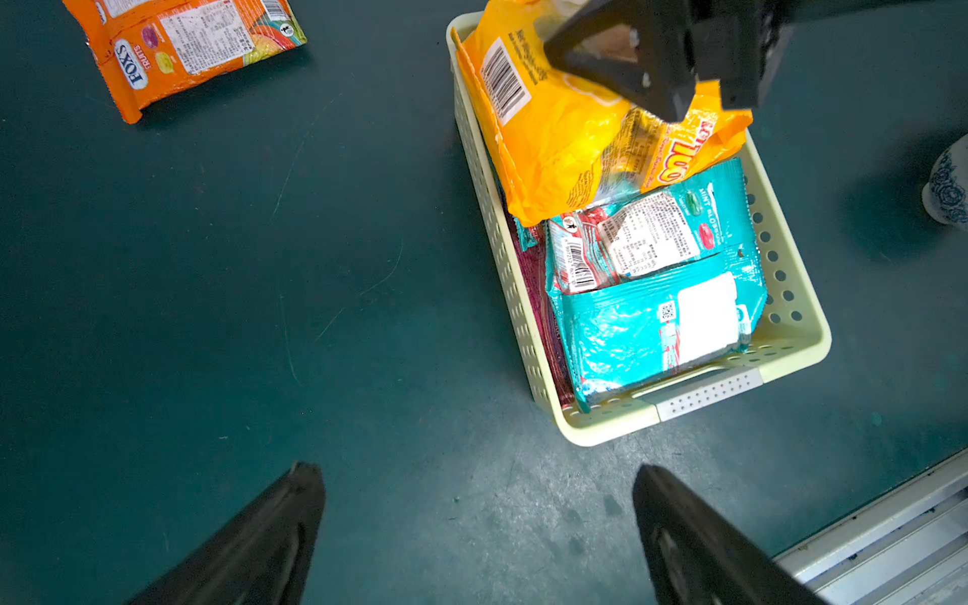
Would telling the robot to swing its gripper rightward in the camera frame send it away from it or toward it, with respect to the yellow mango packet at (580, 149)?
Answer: toward it
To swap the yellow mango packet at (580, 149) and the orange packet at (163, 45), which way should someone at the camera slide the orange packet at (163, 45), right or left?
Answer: right
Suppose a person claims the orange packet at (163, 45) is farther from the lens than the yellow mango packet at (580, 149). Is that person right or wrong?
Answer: right
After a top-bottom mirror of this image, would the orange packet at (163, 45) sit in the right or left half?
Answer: left
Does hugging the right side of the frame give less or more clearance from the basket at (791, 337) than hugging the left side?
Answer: less
